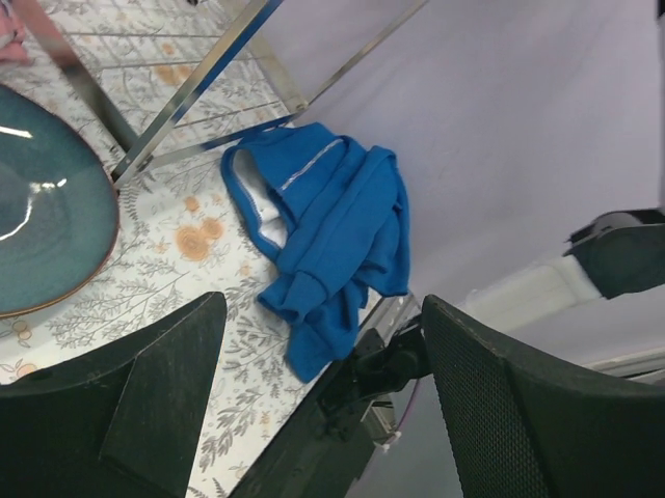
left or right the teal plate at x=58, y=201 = left
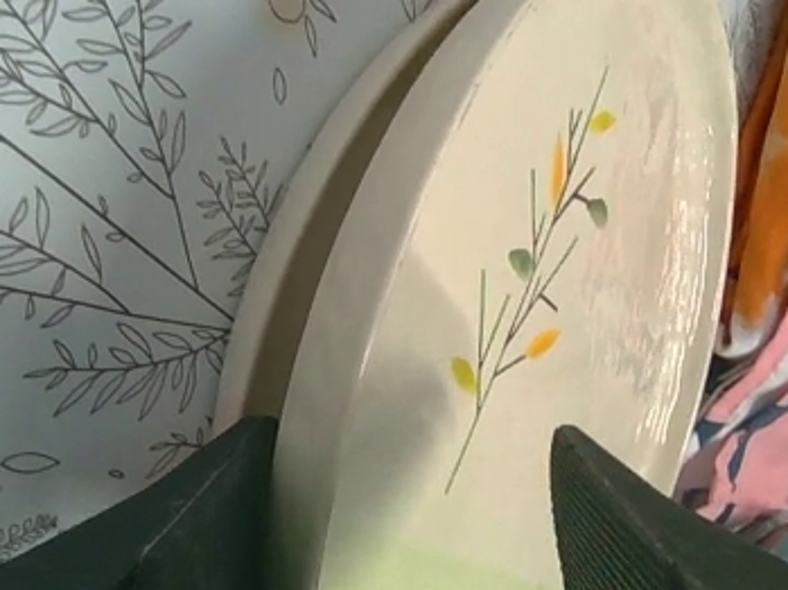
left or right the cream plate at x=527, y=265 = right
